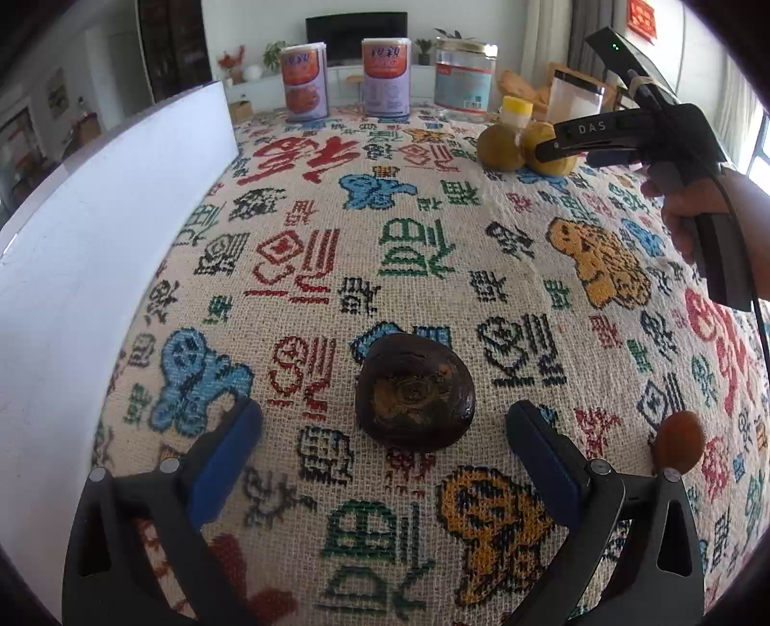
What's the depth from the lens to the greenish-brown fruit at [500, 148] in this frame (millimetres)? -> It's 211 mm away.
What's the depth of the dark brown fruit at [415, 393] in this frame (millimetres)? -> It's 89 mm away.
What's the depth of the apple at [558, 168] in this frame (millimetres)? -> It's 219 mm away.
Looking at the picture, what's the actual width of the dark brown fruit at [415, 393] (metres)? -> I'd put it at 0.039 m.
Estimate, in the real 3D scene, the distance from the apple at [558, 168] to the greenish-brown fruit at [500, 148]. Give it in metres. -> Around 0.066 m, point to point.
